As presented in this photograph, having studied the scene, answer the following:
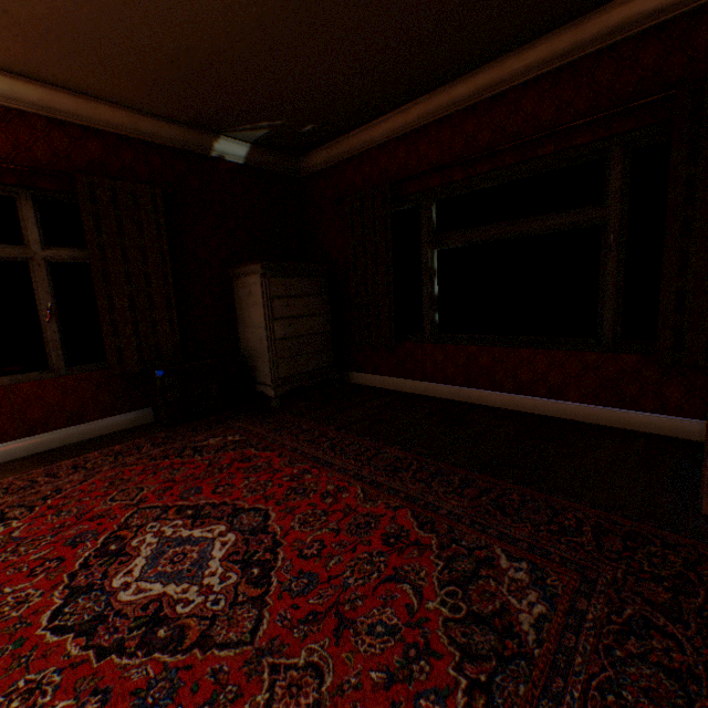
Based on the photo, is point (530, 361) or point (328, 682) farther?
point (530, 361)

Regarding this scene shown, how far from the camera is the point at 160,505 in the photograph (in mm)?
2201

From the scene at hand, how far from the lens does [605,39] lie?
2641 mm

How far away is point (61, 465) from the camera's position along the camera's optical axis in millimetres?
2918

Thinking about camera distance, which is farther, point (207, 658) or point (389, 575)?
point (389, 575)

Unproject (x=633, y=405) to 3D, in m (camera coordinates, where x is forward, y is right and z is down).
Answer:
(2.92, 2.30, 0.42)

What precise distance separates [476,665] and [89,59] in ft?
14.7

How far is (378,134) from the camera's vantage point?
13.5ft

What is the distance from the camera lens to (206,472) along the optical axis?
261 cm

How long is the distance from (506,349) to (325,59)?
3.05 m

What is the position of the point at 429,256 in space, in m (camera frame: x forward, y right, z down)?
(4.06, 0.87, -1.12)

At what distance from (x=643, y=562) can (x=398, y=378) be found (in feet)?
10.3

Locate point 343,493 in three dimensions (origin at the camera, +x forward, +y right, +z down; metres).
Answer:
(2.19, -0.06, 0.86)

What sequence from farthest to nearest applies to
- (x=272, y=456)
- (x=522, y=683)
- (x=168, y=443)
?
1. (x=168, y=443)
2. (x=272, y=456)
3. (x=522, y=683)

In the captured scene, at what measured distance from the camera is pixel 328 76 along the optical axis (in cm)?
320

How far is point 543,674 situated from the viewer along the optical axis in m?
1.10

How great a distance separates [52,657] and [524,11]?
4.46 metres

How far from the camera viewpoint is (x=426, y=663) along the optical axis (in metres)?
1.16

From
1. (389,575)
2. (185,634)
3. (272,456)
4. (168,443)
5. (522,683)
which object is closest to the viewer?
(522,683)

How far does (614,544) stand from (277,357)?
3.43 metres

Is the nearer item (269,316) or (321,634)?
(321,634)

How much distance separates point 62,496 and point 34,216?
253 centimetres

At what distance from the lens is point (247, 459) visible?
9.10 ft
